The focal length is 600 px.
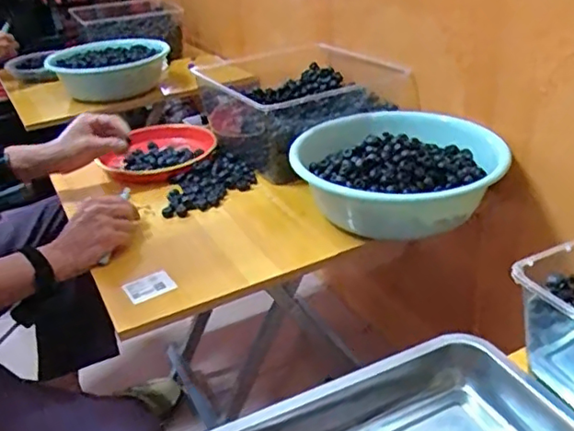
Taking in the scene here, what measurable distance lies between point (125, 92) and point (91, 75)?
3.82 inches

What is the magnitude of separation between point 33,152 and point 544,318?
810 millimetres

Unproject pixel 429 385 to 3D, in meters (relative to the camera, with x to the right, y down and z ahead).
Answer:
(0.134, 0.160, 0.563)

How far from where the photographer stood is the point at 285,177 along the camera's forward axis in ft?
3.292

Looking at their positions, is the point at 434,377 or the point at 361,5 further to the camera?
the point at 361,5

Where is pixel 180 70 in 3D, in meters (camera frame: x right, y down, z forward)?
(-0.325, -0.443, 1.831)

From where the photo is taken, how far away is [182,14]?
1907 millimetres

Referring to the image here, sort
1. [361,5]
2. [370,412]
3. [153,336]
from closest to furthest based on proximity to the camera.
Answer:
[370,412], [153,336], [361,5]

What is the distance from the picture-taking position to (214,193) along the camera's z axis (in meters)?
0.993

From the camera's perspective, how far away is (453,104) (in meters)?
1.007

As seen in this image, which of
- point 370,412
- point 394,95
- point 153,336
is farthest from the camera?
point 153,336

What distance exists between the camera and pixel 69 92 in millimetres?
1591

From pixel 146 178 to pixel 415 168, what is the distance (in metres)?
0.470

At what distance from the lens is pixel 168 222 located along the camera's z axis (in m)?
0.937

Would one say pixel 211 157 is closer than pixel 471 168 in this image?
No

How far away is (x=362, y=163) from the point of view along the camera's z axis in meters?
0.847

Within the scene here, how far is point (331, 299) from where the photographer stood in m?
1.660

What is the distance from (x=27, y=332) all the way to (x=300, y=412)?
0.466 m

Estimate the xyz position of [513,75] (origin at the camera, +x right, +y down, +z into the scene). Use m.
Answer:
(0.331, -0.204, 0.874)

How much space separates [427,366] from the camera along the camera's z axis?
566 mm

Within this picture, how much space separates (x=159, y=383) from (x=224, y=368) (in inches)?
5.77

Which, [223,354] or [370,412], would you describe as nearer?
[370,412]

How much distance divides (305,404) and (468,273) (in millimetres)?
1177
